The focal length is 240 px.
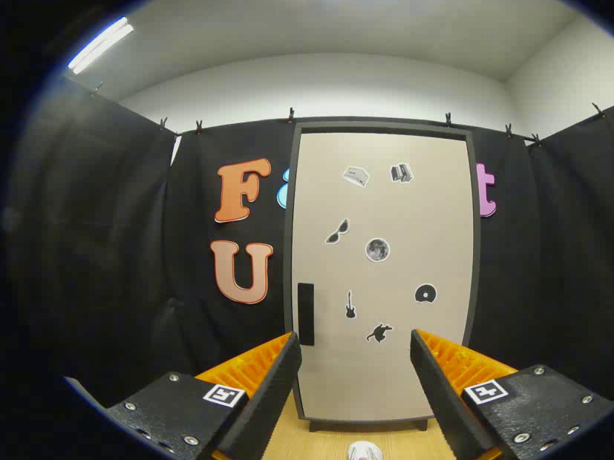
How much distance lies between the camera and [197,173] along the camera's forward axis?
42.91 inches

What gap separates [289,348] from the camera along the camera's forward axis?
137 millimetres

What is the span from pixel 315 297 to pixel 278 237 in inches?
21.64

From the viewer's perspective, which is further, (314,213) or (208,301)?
(208,301)

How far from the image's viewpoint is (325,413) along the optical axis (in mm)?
390

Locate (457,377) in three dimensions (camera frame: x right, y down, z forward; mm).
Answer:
(66, 81, 77)

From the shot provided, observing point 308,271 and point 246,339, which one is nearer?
point 308,271

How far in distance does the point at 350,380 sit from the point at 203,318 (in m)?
0.79

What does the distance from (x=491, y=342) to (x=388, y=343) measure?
0.74m

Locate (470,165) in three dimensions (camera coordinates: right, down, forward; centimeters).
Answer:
(30.8, -14.8, 37.8)

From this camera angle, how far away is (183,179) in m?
1.09

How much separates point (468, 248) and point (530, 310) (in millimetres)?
814

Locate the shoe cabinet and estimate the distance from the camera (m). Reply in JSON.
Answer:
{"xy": [382, 276], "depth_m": 0.403}

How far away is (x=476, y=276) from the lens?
357 mm

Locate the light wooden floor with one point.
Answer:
(313,454)

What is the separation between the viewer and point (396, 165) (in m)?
0.42

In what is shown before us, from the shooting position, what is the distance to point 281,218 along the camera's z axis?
0.96 meters

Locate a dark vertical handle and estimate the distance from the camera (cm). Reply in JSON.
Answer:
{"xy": [305, 314], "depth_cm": 41.1}

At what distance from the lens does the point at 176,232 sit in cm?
103.9
